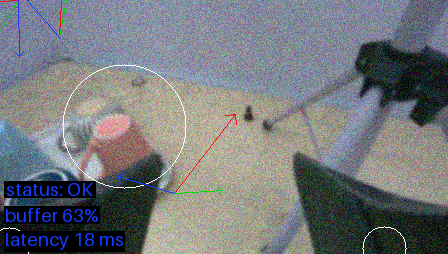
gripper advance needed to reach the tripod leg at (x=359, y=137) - 0.9 in
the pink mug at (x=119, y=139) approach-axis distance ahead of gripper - 5.4 in
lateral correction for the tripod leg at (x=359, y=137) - right
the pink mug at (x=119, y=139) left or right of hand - left
